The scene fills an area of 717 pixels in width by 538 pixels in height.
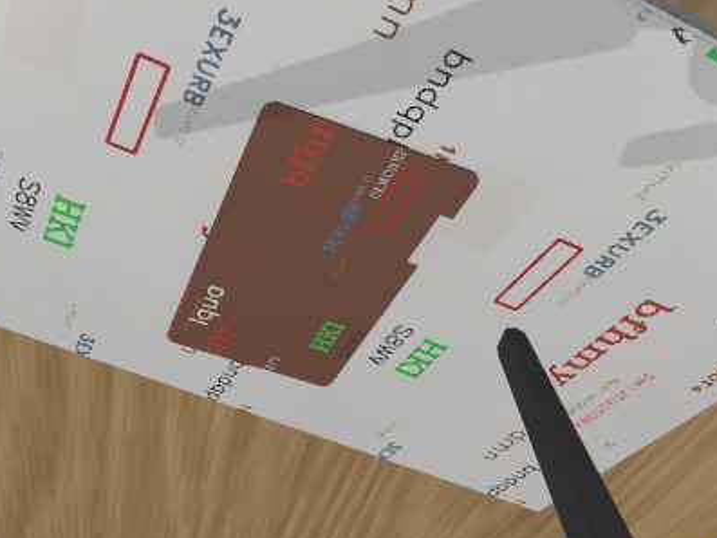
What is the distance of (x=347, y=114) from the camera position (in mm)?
144

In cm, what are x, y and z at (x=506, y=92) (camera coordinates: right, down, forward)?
(3.0, -3.8, 14.4)

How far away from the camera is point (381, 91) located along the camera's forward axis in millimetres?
141

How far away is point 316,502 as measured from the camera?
30.5cm

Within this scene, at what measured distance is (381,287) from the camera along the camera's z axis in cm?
17.8

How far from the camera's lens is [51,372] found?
0.773 feet

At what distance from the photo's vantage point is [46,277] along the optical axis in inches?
6.64

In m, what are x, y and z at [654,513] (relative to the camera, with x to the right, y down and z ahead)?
(0.122, 0.105, 0.315)

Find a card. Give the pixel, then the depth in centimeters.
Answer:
(313, 244), 16.7 centimeters

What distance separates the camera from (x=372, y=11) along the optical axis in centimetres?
12.9

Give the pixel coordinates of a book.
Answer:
(428,42)

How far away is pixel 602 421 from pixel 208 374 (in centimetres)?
12.4

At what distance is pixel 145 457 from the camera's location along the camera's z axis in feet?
0.908
